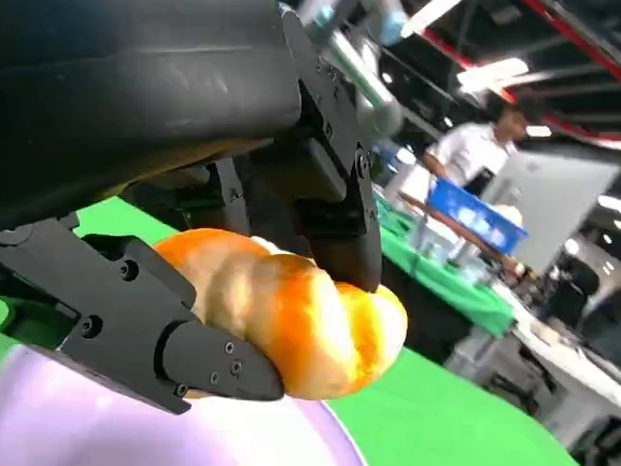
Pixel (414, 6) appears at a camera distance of 508 centimetres.
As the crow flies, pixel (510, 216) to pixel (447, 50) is 525 centimetres.
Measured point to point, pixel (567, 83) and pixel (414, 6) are 199 centimetres apart.
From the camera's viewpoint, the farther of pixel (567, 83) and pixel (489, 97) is pixel (489, 97).
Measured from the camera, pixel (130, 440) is 19 centimetres away.
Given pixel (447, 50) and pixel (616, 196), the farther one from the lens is pixel (447, 50).
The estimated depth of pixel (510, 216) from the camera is 101 centimetres.
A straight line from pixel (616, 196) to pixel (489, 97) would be 204 centimetres long.
